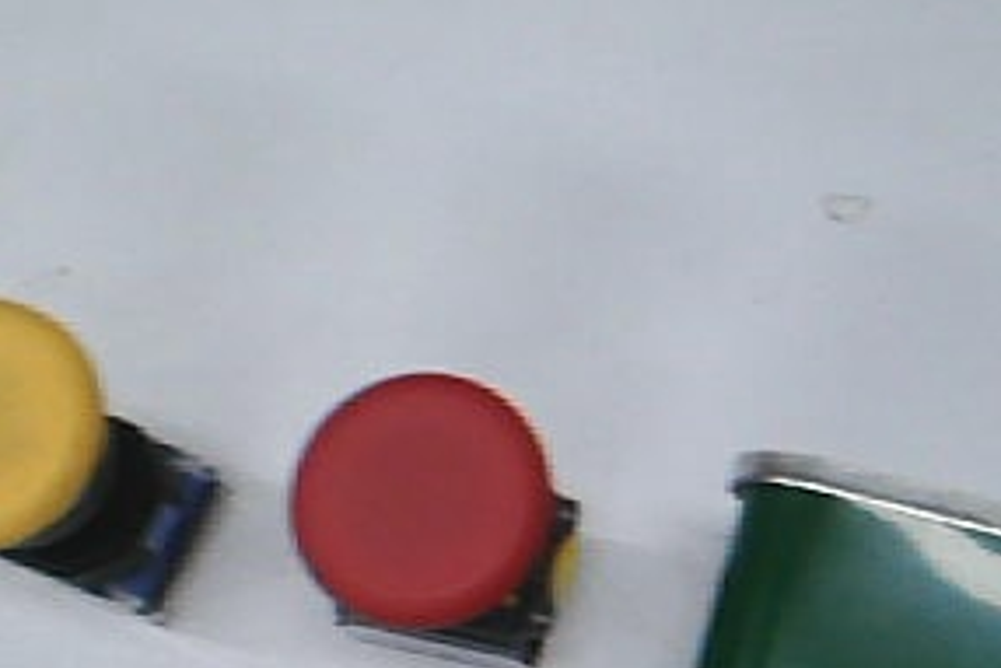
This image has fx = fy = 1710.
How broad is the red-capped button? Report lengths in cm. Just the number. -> 3.8
